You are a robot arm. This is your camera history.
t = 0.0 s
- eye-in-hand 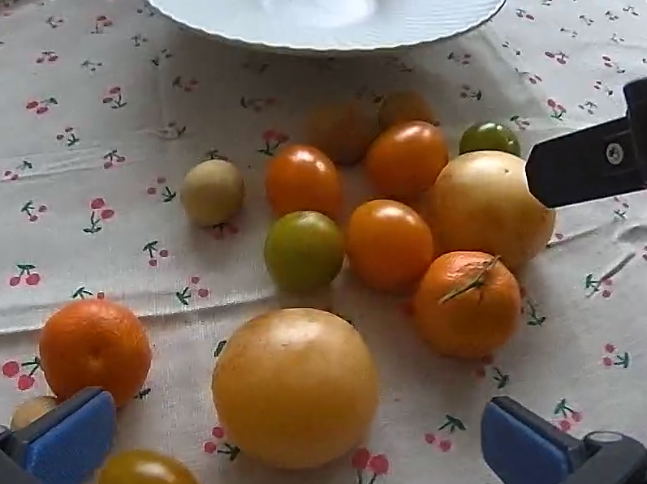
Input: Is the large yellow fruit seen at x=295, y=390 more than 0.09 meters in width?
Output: No
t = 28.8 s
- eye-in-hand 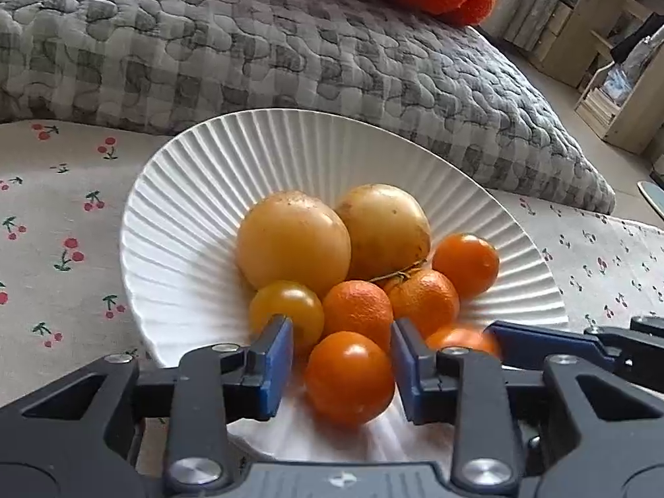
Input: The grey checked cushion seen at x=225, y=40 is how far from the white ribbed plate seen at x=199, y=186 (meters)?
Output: 0.112
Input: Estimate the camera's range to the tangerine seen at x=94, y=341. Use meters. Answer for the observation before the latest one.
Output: 0.183
